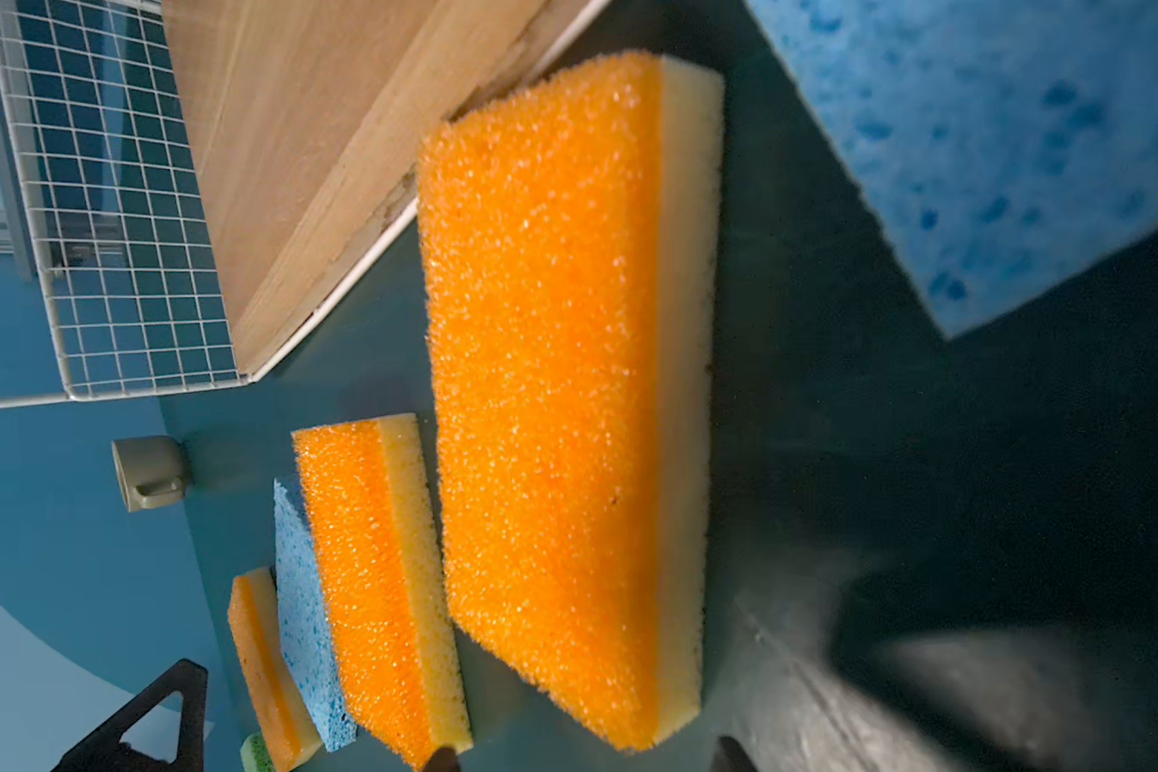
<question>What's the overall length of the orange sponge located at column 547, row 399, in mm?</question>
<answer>113 mm.</answer>
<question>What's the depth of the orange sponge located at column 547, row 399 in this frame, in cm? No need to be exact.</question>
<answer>11 cm.</answer>
